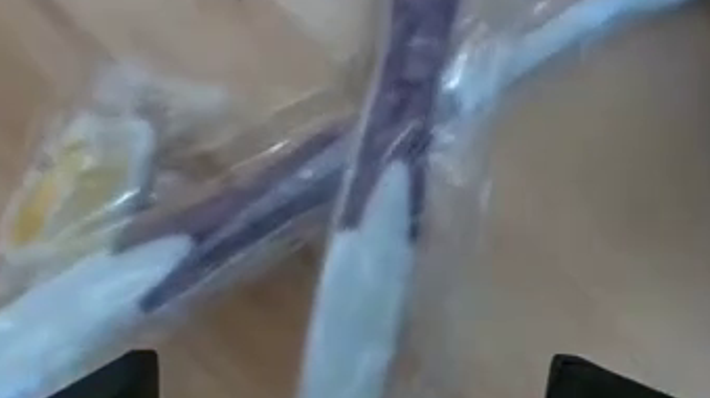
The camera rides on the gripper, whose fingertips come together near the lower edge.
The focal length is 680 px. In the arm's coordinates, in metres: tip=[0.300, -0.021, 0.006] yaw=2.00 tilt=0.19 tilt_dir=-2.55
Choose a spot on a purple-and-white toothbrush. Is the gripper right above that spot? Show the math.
Purple-and-white toothbrush: pixel (342, 338)
Going straight down, the gripper lands at: (356, 376)
Error right in the image ~ -0.002 m
Error up in the image ~ 0.007 m
Image right, in the arm's axes = (cos(yaw), sin(yaw)) = (cos(2.00), sin(2.00)) = (-0.416, 0.909)
Image up, in the arm's axes = (-sin(yaw), cos(yaw)) = (-0.909, -0.416)
Move = error right * image right + error up * image up = -0.002 * (-0.416, 0.909) + 0.007 * (-0.909, -0.416) = (-0.006, -0.005) m
Goal = tip + move = (0.300, -0.021) + (-0.006, -0.005) = (0.294, -0.026) m
Length of the move = sqrt((-0.006)**2 + (-0.005)**2) = 0.008 m
Lined up (within 0.02 m)? 0.008 < 0.02, so yes
